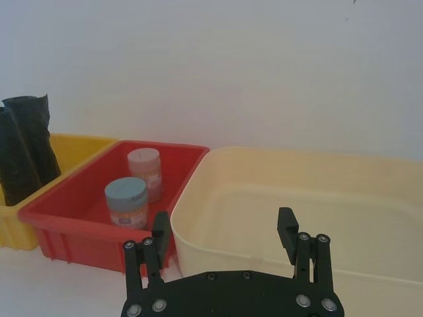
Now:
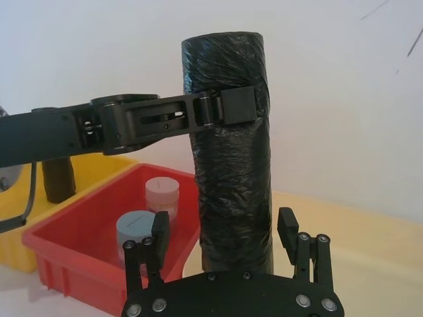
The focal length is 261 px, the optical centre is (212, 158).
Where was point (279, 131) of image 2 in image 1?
[247, 91]
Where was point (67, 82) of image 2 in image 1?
[33, 71]
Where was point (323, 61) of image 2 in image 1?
[279, 18]
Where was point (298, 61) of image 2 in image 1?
[256, 20]
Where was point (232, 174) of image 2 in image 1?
moved
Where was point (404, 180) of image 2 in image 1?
[363, 122]
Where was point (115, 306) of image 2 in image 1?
[114, 261]
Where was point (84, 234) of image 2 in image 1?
[76, 210]
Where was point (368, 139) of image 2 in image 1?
[328, 88]
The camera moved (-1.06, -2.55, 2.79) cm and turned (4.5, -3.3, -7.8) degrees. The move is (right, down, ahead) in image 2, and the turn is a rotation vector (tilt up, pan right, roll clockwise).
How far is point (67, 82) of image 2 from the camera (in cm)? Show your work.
Same point in image 1: (33, 71)
Lens distortion: small
Corrected for the turn = (33, 71) rotated by (-4.5, 3.3, 7.8) degrees = (69, 75)
Shift in y = 75 - 82 = -7 px, too small to triangulate
Depth: about 55.4 cm
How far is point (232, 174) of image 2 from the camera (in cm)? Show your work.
Same point in image 1: it moved, so can't triangulate
Depth: about 13.3 cm
